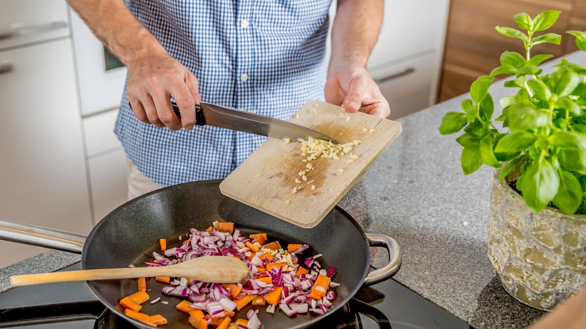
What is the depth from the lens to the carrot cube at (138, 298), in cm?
67.5
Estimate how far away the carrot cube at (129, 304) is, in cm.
65.0
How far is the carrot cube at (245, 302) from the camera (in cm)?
66.8
